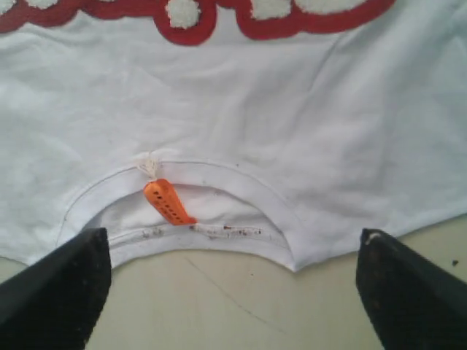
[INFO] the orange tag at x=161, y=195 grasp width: 1.7 cm
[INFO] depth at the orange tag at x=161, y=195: 24.7 cm
